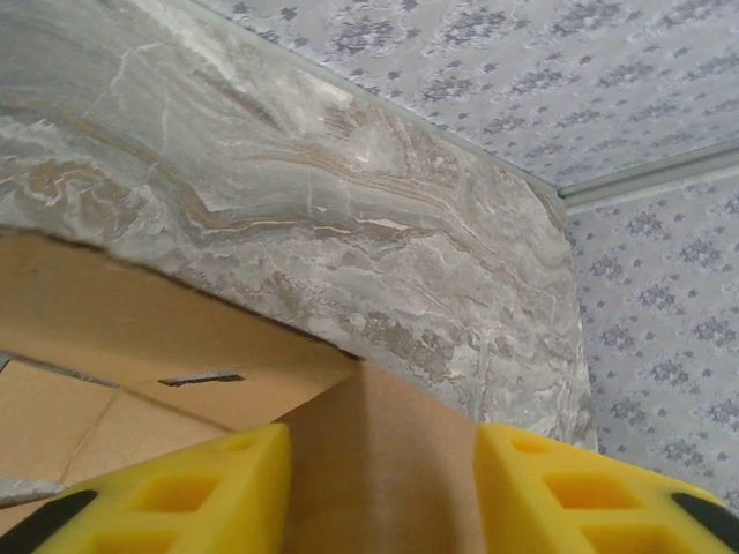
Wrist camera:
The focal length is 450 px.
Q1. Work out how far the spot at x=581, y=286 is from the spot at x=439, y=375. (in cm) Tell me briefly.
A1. Somewhere around 46.7 centimetres.

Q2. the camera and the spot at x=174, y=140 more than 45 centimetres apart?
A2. no

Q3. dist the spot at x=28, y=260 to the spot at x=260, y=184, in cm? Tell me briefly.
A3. Roughly 14.1 centimetres in a straight line.

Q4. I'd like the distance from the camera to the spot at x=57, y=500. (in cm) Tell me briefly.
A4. The spot at x=57, y=500 sits about 6.2 centimetres away.

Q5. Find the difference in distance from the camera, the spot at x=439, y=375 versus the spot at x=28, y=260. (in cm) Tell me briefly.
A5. Looks like 21.9 centimetres.

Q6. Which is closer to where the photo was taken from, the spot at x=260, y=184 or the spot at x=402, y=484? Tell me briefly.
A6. The spot at x=402, y=484 is the nearer one.

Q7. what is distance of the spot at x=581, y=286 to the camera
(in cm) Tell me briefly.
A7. Depth: 76.9 centimetres.

